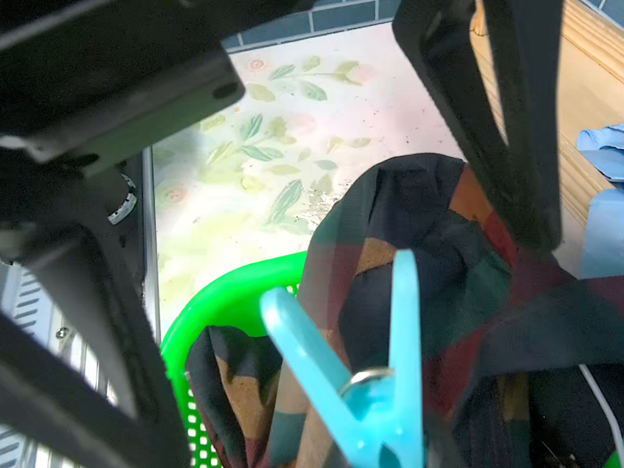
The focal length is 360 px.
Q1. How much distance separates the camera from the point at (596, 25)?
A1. Around 45.5 cm.

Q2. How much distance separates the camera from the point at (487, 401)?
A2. Around 18.4 cm.

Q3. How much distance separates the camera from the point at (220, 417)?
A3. Around 24.2 cm.

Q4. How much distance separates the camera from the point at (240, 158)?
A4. Around 47.1 cm.

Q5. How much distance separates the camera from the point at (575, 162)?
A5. Around 33.2 cm.

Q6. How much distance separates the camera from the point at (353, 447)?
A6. Around 6.7 cm.

